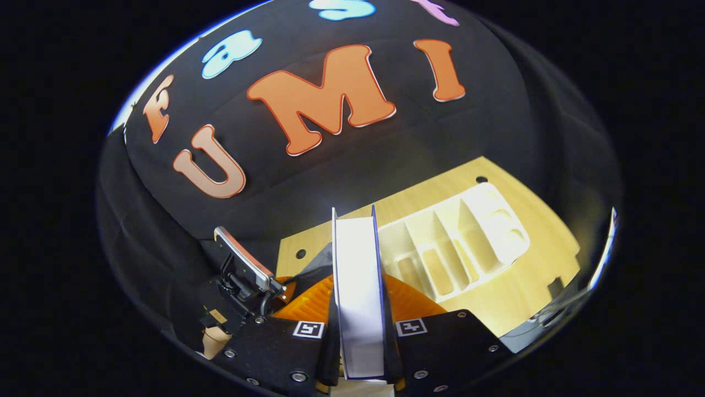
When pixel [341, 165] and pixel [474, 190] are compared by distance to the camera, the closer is pixel [474, 190].
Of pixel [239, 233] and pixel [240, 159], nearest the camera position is pixel [240, 159].
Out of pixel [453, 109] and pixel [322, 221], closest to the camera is pixel [453, 109].
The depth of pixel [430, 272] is 42.9cm.
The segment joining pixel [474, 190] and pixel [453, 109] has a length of 34.6cm.
